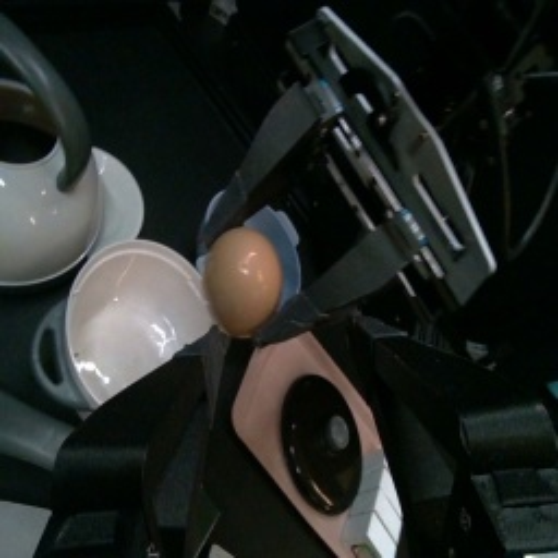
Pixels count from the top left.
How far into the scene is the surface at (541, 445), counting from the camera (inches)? 2.8 in
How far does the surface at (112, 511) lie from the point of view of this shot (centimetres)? 6.9 cm
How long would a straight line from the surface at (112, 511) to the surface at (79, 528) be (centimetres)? 0.7 cm
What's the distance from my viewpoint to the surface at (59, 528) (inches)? 2.7 in
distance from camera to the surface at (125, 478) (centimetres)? 6.9 cm
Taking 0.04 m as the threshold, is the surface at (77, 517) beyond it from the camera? yep
